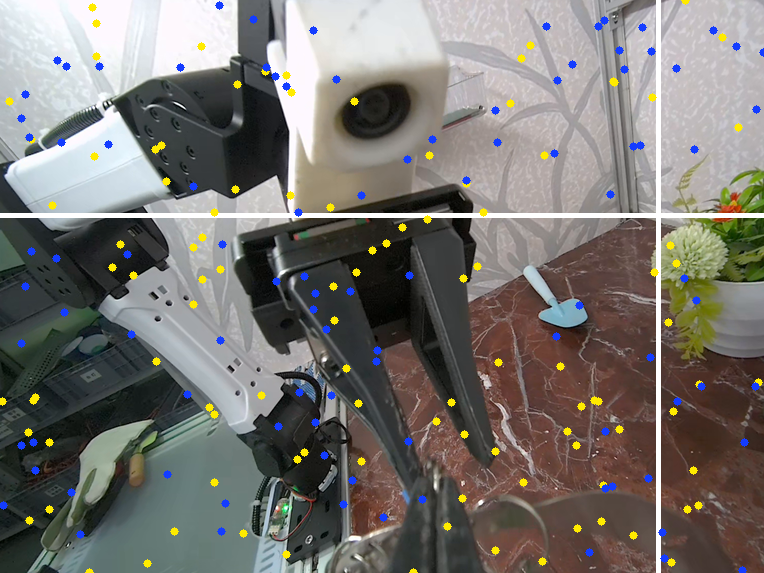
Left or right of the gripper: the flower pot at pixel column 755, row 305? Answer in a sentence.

Measured against the claw, the flower pot at pixel column 755, row 305 lies right.

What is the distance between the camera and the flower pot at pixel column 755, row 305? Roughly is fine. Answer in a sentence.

In camera coordinates, the flower pot at pixel column 755, row 305 has a depth of 356 mm.

